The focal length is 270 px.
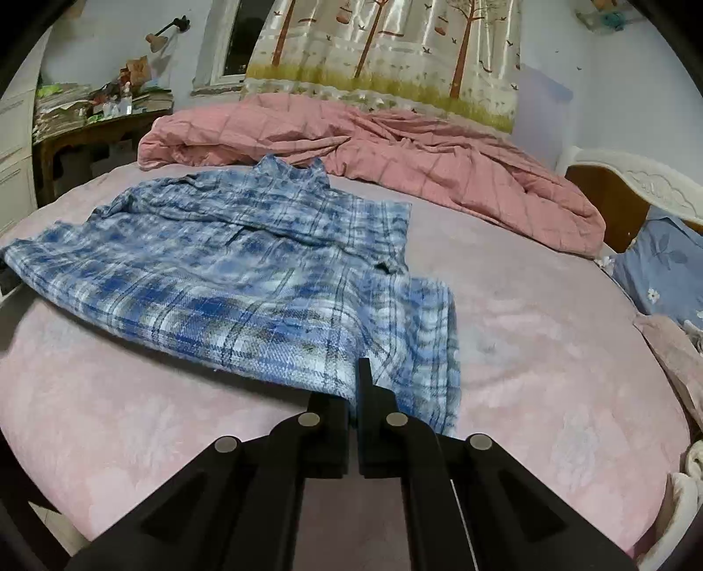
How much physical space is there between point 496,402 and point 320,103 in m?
1.002

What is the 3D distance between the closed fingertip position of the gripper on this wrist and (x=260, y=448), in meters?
0.067

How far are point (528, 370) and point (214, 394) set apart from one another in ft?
0.884

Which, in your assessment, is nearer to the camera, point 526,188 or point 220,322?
point 220,322

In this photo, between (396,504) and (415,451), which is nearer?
(415,451)

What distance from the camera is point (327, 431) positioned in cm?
8.0

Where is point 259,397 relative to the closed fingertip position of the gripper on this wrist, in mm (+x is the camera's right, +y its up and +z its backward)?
(-58, -27, -24)

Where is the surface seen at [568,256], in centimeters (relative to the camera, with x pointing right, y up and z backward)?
(65.8, 11.9, -61.0)

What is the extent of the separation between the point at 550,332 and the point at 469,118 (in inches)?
47.55

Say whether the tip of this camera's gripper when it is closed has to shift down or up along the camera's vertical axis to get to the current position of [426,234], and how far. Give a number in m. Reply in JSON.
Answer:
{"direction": "up", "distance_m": 0.149}

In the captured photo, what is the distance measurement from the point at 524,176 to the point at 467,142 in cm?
25.3

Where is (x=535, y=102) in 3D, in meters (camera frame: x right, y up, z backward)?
(1.005, 1.052, -0.909)

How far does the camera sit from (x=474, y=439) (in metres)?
0.068

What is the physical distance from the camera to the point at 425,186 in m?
0.651

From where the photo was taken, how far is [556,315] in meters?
0.326

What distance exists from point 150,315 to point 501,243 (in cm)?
63.0

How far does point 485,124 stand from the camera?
98.8cm

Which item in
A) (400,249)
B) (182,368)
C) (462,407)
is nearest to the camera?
(182,368)

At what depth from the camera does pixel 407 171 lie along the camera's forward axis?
65.5cm

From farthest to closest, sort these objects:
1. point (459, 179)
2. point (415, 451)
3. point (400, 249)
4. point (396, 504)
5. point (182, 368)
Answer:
point (459, 179)
point (400, 249)
point (182, 368)
point (396, 504)
point (415, 451)

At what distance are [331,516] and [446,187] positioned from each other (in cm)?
72.6

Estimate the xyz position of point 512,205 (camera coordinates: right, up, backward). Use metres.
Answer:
(0.462, 0.258, -0.638)

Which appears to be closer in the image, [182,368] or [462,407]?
[182,368]

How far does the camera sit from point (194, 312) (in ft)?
0.467

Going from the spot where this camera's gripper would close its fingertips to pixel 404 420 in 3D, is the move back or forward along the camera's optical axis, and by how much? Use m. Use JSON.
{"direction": "back", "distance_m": 0.050}

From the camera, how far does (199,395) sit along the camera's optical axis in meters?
0.142

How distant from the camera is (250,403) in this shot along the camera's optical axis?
0.148 meters
